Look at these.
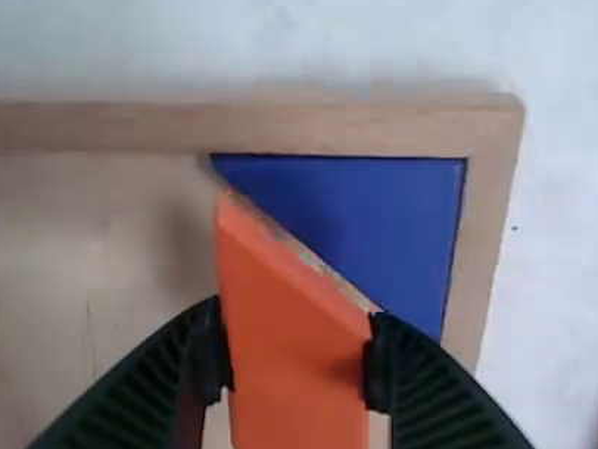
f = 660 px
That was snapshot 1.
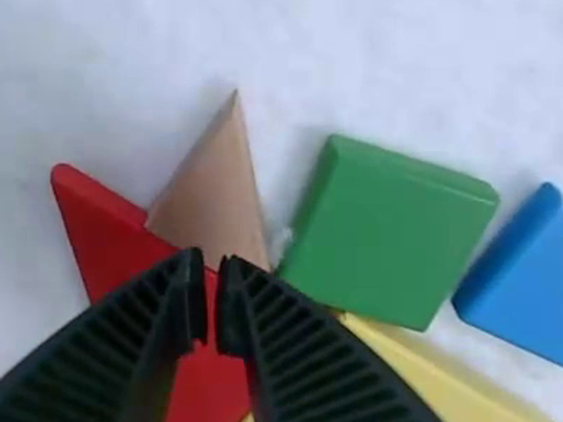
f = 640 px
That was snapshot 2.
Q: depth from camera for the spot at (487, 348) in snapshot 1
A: Approximately 6.7 inches
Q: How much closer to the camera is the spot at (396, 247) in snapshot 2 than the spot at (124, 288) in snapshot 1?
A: 0.8 inches
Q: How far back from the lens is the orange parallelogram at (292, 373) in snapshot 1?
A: Approximately 4.9 inches
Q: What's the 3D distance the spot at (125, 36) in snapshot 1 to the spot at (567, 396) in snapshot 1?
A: Approximately 5.7 inches
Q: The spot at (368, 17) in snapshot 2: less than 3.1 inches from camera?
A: No
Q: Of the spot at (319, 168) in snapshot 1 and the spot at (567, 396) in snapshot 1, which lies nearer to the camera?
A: The spot at (319, 168) in snapshot 1
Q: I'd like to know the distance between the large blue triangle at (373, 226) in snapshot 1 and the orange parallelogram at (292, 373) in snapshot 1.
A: Approximately 1.4 inches
